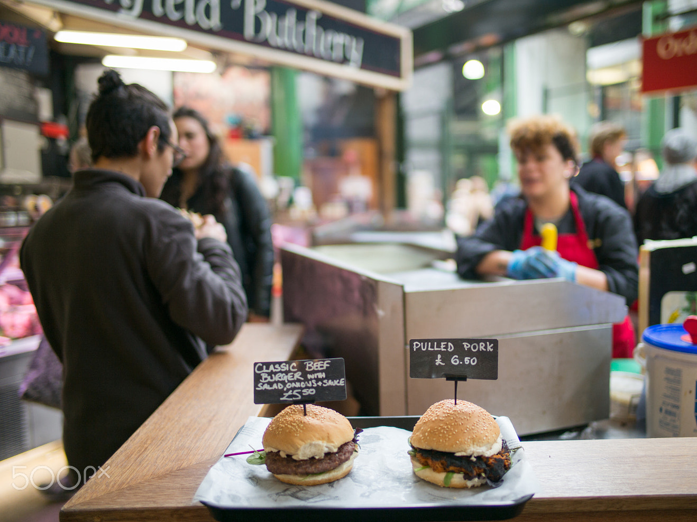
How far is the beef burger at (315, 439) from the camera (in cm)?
96.5
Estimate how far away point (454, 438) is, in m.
0.950
